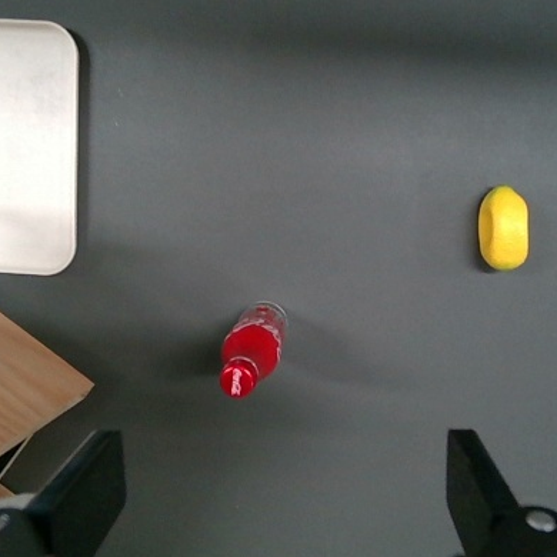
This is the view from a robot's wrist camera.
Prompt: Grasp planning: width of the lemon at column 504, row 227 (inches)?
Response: Approximately 2.2 inches.

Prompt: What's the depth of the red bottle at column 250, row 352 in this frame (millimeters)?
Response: Approximately 460 millimeters.

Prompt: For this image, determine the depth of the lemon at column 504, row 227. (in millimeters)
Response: Approximately 545 millimeters.

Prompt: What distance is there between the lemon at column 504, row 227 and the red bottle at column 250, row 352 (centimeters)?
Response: Approximately 27.8 centimeters.

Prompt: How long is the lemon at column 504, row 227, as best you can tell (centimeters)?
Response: Approximately 8.8 centimeters.

